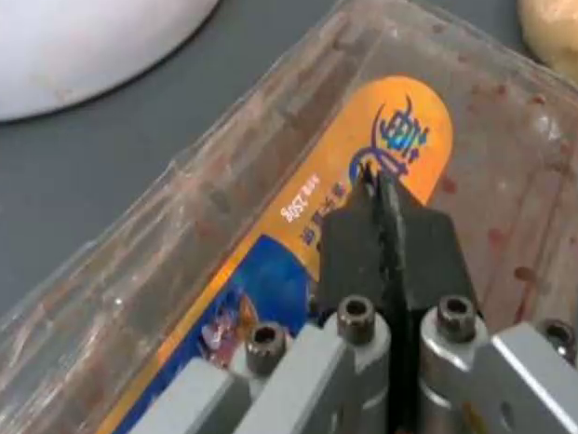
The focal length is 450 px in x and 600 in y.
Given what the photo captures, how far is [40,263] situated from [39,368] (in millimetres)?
31

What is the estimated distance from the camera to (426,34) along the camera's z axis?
204mm

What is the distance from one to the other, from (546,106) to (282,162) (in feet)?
0.36

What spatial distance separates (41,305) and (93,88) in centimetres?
7.7

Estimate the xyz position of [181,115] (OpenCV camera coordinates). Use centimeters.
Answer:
(-4.3, -3.1, 19.1)

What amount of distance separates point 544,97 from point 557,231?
0.05 meters

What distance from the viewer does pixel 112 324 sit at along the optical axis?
145 mm

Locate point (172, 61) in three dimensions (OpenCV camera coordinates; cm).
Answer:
(-5.2, -5.3, 20.8)

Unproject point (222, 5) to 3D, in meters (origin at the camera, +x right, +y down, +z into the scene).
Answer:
(-0.032, -0.079, 0.227)

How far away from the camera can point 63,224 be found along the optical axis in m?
0.17

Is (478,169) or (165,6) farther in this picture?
(165,6)

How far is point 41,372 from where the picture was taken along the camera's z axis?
0.14 m

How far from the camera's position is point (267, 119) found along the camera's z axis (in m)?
0.18

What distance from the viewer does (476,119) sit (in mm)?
175

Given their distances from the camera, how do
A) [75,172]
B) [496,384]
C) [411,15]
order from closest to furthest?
[496,384]
[75,172]
[411,15]

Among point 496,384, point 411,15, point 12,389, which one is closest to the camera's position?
point 496,384

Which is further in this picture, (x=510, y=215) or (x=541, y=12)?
(x=541, y=12)

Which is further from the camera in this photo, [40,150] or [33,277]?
[40,150]

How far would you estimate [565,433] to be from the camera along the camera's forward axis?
0.06 meters

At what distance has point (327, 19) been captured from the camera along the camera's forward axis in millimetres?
215

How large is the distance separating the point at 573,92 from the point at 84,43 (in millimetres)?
199

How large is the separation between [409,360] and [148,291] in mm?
90

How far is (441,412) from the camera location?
8.4cm
